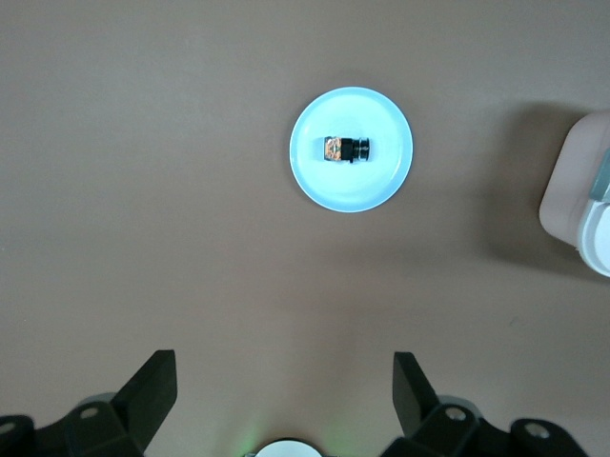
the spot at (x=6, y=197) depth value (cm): 59.7
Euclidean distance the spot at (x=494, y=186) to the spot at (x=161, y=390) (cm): 58.6
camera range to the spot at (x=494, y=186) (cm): 58.6
